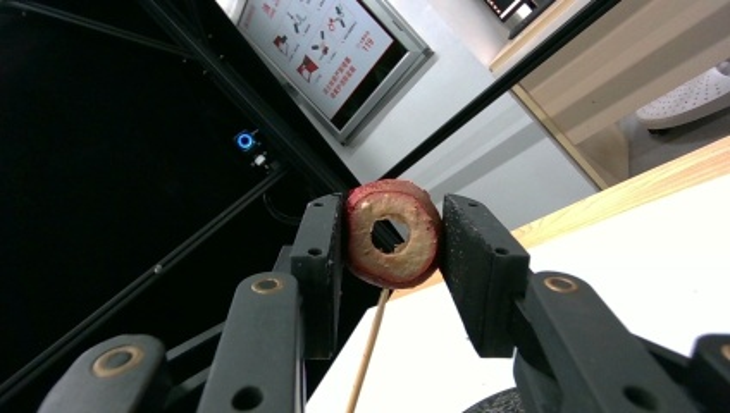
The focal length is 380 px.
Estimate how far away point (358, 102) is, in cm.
173.5
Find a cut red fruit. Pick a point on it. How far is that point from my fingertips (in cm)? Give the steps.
Where the fingertips would meet: at (393, 227), depth: about 11.2 cm
Cut red fruit: at (388, 200), depth: about 10.2 cm
Forward = object depth - fingertip depth = 10.2 - 11.2 = -1.0 cm
Right of the fingertips: about -0.2 cm
Down from the fingertips: about -0.8 cm
Distance = sqrt(forward^2 + right^2 + down^2) = sqrt((-1.0)^2 + (-0.2)^2 + (-0.8)^2) = 1.3 cm
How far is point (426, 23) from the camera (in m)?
1.42
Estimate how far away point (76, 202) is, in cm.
117.1
